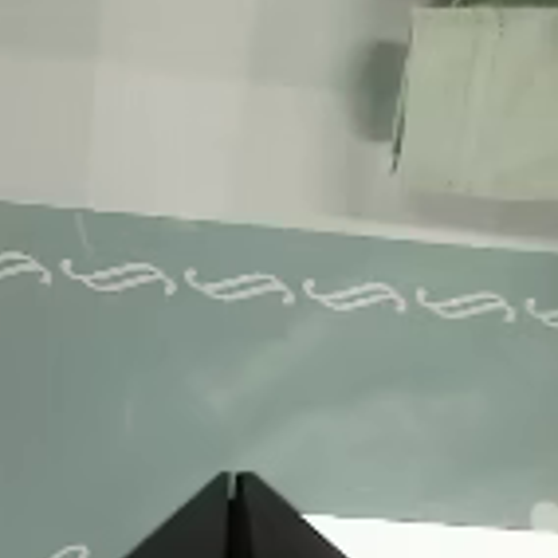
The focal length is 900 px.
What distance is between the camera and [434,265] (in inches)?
11.37

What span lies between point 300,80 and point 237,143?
0.025m

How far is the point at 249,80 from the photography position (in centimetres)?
25.8

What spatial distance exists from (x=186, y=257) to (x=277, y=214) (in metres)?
0.030

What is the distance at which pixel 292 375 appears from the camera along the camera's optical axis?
293mm

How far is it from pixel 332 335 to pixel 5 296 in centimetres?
10.3

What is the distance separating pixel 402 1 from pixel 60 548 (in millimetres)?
207

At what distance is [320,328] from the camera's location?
0.289 meters

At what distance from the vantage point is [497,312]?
11.75 inches

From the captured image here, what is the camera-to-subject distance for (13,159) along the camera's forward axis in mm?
253

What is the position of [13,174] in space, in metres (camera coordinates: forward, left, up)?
(0.255, 0.076, 0.030)

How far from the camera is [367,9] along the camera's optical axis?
0.258 metres

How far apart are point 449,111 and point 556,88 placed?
3.5 centimetres

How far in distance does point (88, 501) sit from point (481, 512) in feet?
0.458

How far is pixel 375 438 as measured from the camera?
0.306 metres

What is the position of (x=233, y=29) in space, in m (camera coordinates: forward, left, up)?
(0.252, 0.013, 0.069)

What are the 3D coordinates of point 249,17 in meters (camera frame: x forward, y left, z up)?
(0.252, 0.008, 0.072)

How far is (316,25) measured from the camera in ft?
0.842
